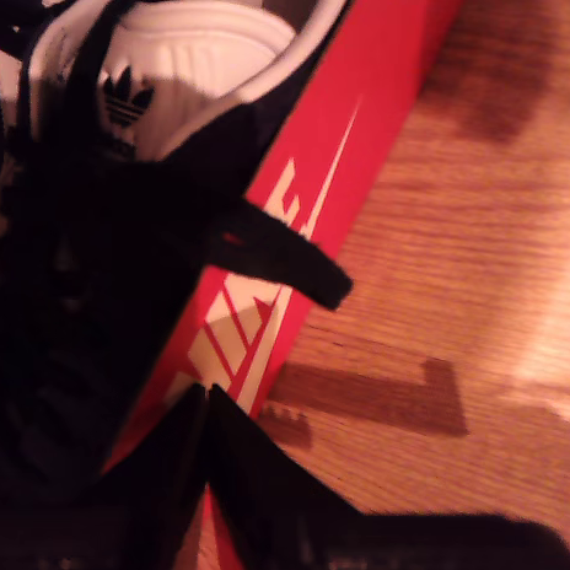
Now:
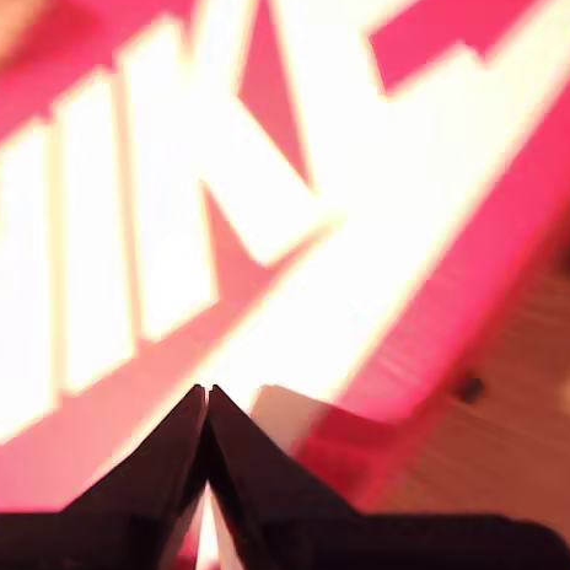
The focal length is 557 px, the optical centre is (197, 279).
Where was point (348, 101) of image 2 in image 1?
out of view
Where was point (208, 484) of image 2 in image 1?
on the gripper
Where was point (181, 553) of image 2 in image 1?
on the gripper
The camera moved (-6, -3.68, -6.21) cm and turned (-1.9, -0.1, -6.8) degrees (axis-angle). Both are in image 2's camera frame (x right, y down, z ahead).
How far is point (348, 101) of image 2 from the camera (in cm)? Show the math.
In image 1: out of view, so can't triangulate
Estimated depth ≈ 18.1 cm
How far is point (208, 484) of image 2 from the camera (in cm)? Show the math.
In image 1: it moves with the camera, so can't triangulate
Estimated depth ≈ 11.8 cm
